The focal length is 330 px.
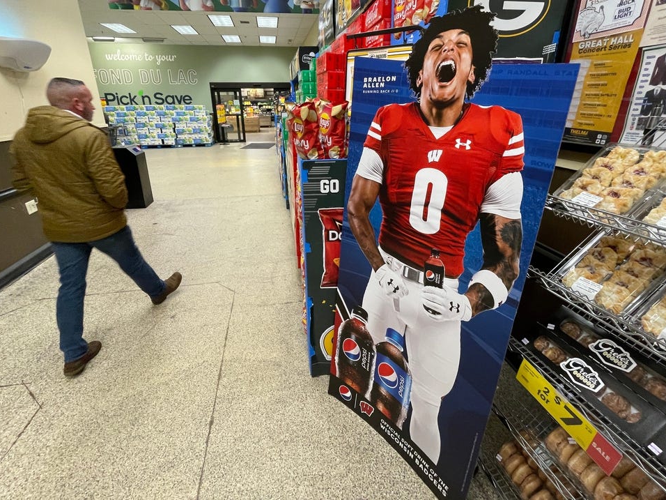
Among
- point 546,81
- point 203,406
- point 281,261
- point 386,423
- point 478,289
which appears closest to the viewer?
point 546,81

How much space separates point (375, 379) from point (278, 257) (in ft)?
7.14

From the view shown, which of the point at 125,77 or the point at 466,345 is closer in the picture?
the point at 466,345

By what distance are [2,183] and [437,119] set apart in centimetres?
387

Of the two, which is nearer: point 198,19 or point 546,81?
point 546,81

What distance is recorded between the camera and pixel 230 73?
1301cm

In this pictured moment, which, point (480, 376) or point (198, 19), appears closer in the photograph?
point (480, 376)

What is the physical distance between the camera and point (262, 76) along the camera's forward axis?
13379 mm

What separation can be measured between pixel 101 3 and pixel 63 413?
388 inches

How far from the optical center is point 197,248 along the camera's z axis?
11.9 feet

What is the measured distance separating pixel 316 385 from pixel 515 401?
3.44 feet

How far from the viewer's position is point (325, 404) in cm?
176

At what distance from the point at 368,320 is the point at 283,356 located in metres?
0.94

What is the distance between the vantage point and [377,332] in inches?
53.5

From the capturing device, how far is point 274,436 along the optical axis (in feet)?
5.20

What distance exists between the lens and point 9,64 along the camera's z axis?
9.55ft

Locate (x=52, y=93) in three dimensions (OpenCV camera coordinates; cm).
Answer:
(-145, -81, 165)

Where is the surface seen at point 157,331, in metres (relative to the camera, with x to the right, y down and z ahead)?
(-1.25, 0.58, 2.30)

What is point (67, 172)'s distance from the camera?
1.72 m

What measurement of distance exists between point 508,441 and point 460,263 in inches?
35.4

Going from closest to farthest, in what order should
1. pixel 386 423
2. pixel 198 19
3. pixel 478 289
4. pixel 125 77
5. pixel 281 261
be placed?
1. pixel 478 289
2. pixel 386 423
3. pixel 281 261
4. pixel 198 19
5. pixel 125 77

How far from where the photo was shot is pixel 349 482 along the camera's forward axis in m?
1.40

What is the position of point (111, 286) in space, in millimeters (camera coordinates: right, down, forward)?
(-1954, 326, 2840)
